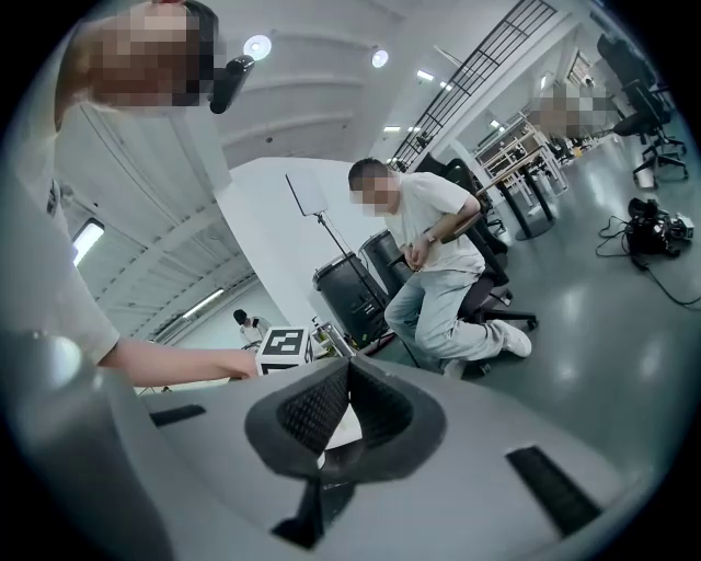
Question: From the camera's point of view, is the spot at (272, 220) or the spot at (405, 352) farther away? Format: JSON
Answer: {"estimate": "spot at (272, 220)"}

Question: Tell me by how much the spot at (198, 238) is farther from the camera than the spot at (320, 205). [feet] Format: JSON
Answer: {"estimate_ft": 2.1}

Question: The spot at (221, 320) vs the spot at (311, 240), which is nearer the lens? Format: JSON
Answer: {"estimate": "spot at (311, 240)"}

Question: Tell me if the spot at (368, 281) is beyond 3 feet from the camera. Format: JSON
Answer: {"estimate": true}

